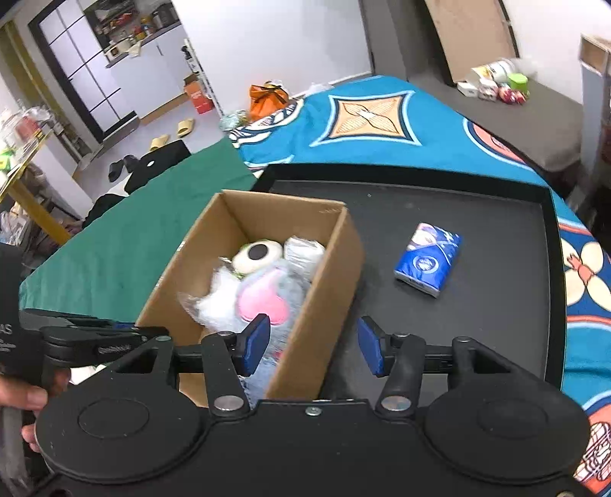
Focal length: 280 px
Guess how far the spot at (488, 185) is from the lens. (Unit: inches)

Around 12 in

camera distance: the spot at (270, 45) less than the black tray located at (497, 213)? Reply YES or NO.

NO

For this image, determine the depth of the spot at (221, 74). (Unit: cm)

Around 119 cm

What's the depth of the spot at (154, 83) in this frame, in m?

Around 1.87 m

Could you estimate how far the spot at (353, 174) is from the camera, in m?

Around 0.37 m

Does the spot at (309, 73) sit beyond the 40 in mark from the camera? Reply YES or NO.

YES

